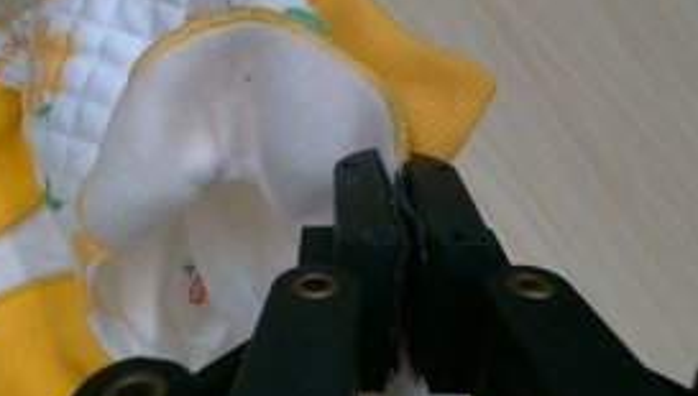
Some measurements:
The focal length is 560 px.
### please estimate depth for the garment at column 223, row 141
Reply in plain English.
The distance from the camera to the garment at column 223, row 141 comes out to 11.8cm.

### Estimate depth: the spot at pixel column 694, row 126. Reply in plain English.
The estimated depth of the spot at pixel column 694, row 126 from the camera is 30.2cm.

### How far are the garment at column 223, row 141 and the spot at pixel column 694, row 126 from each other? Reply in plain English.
The distance of the garment at column 223, row 141 from the spot at pixel column 694, row 126 is about 28.5cm.

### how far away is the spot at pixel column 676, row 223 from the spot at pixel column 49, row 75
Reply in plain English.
The spot at pixel column 676, row 223 lies at a distance from the spot at pixel column 49, row 75 of about 28.2cm.

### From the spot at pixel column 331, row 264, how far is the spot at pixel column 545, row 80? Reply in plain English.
From the spot at pixel column 331, row 264 to the spot at pixel column 545, row 80 it is 23.9cm.

